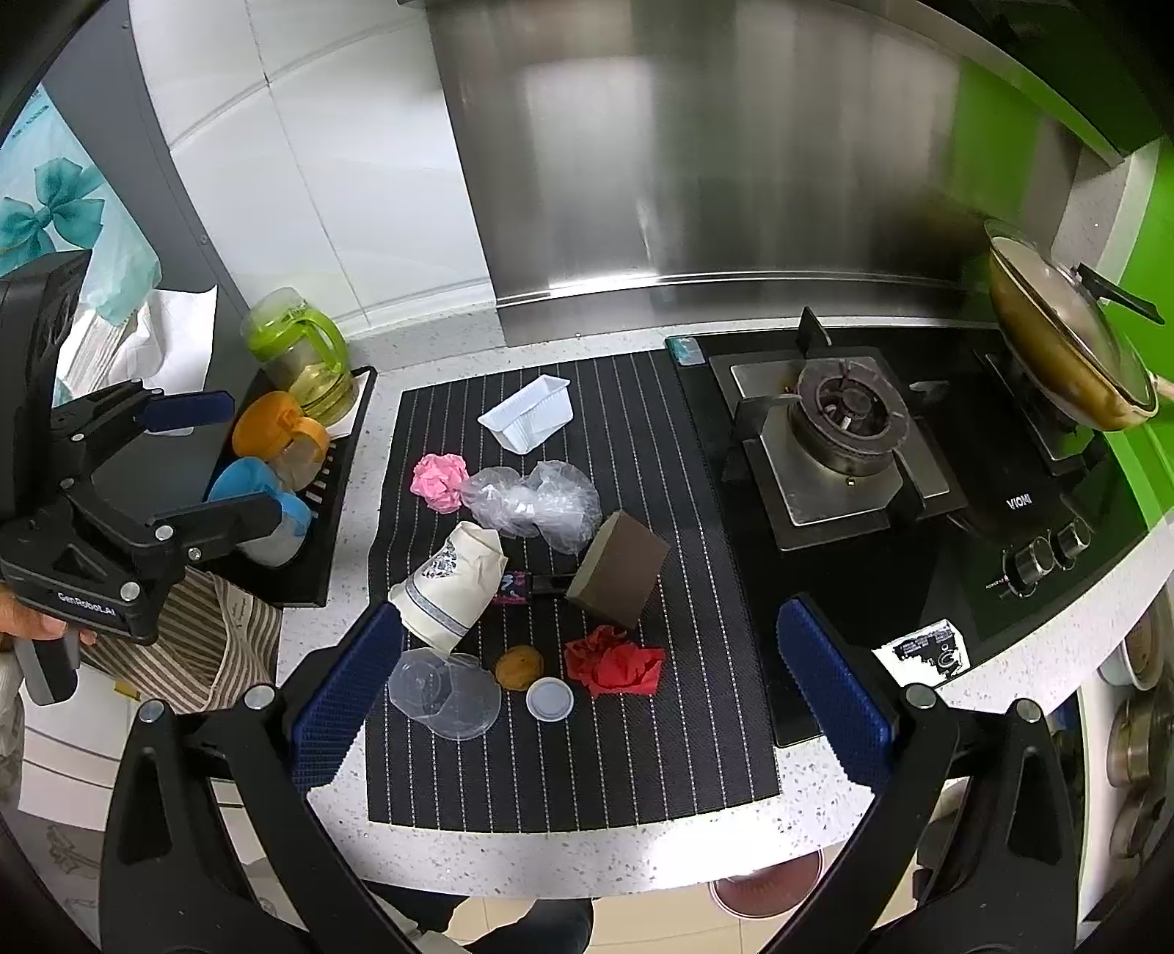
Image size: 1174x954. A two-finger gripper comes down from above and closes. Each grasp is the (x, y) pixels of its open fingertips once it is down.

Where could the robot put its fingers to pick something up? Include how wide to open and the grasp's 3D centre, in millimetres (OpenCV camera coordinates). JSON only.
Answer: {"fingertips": [[716, 424], [809, 419]], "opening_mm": 87, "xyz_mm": [153, -47, 368]}

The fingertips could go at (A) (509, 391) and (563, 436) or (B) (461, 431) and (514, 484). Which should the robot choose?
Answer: A

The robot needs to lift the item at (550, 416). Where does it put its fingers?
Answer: [[509, 393], [558, 437]]

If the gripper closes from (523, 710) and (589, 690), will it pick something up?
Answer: No

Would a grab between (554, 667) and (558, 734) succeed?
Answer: Yes

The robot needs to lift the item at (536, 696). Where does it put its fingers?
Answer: [[548, 671], [550, 730]]

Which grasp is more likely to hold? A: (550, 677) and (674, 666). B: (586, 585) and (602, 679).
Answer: A

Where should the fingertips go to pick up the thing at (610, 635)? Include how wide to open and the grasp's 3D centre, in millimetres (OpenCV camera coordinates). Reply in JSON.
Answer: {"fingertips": [[613, 619], [618, 710]], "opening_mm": 66, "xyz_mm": [19, 128, 288]}

